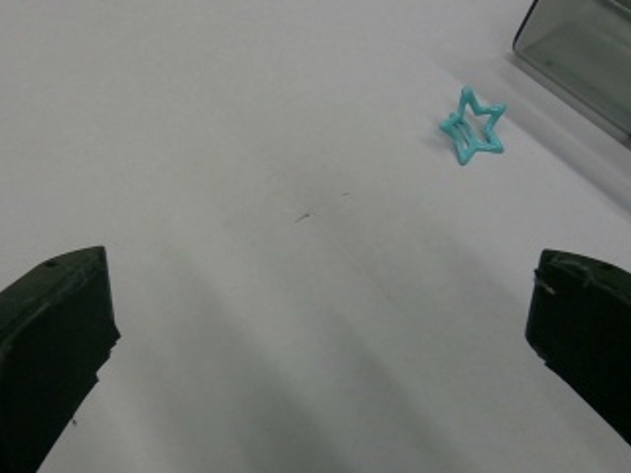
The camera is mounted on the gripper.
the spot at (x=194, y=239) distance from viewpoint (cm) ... 15.6
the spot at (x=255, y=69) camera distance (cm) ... 19.3
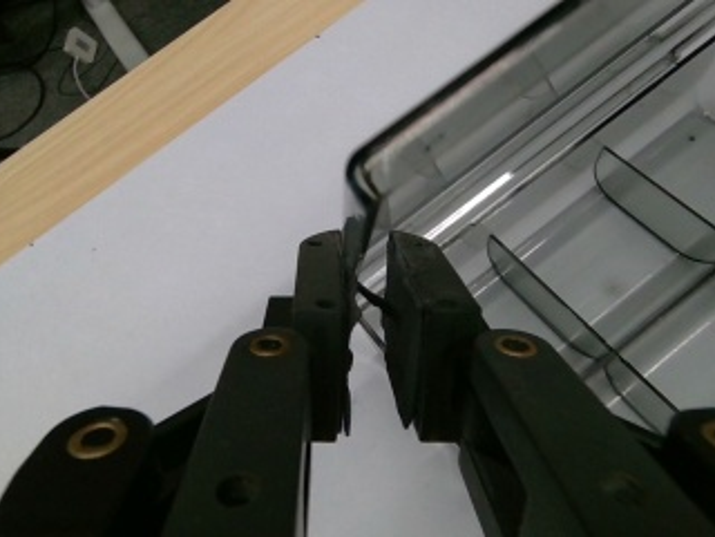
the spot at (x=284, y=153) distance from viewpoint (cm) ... 25.1
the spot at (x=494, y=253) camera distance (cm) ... 19.7
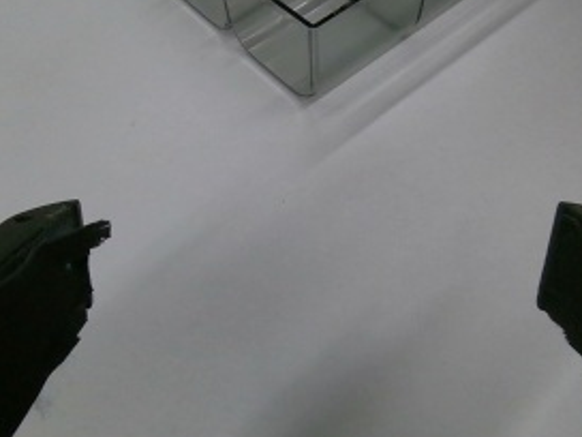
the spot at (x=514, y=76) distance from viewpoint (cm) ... 20.4
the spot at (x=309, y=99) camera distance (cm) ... 20.5
